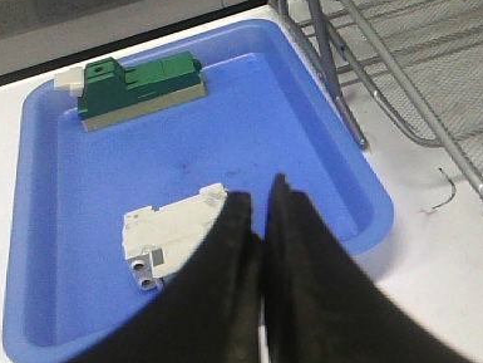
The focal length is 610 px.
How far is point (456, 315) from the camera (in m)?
0.366
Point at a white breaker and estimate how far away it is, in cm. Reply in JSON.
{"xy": [161, 236], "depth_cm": 41.0}
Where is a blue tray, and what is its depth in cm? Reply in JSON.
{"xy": [264, 122], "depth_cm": 54.0}
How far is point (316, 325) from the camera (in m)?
0.072
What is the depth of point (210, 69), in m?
0.625
